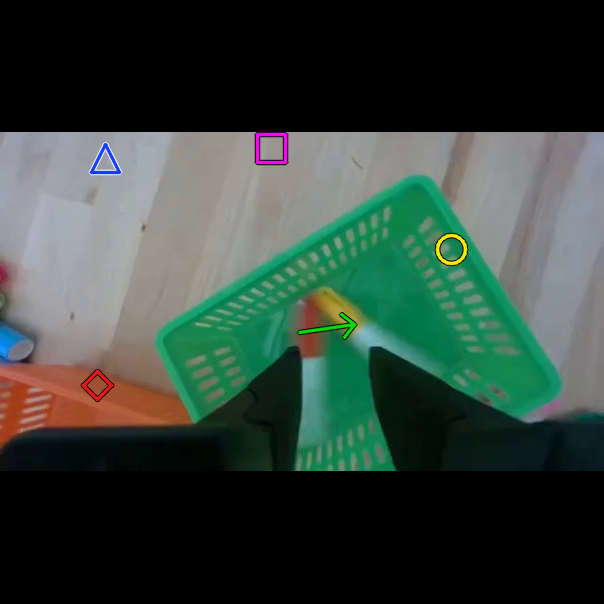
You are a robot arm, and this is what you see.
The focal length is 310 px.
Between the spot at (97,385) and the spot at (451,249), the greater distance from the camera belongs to the spot at (97,385).
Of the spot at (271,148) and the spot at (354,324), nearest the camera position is the spot at (354,324).
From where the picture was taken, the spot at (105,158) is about 22.7 centimeters away.
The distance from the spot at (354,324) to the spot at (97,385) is 15.9 centimeters.
